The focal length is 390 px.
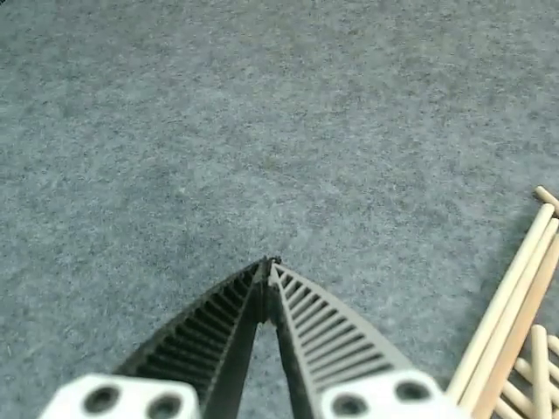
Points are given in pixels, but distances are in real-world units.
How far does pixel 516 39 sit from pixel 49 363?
0.34 meters

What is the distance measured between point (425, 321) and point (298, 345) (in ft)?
0.35

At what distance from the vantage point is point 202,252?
211 mm

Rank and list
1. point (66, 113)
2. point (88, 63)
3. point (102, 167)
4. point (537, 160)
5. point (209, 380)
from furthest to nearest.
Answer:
1. point (88, 63)
2. point (66, 113)
3. point (102, 167)
4. point (537, 160)
5. point (209, 380)

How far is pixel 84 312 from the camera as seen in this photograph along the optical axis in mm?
200

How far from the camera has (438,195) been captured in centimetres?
21.3

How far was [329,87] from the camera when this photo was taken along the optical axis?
0.27 m

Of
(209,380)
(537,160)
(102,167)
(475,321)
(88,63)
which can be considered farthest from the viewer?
(88,63)

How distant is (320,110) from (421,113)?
0.205 feet

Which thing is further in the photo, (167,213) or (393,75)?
(393,75)

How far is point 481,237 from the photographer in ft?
0.65

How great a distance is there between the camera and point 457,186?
8.44 inches

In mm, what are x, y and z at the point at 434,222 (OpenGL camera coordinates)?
(80, -7, -204)

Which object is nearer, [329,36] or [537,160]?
[537,160]

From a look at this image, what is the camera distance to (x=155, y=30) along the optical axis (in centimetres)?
33.1

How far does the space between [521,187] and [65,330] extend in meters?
0.24

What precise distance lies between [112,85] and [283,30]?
0.14 meters

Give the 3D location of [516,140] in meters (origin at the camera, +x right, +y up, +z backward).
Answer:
(0.135, 0.039, -0.226)

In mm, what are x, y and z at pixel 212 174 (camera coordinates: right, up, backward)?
(-41, 21, -239)

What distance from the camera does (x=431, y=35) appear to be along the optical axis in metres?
0.28

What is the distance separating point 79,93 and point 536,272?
12.32 inches

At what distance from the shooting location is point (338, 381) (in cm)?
8.2

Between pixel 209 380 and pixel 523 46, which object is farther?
pixel 523 46
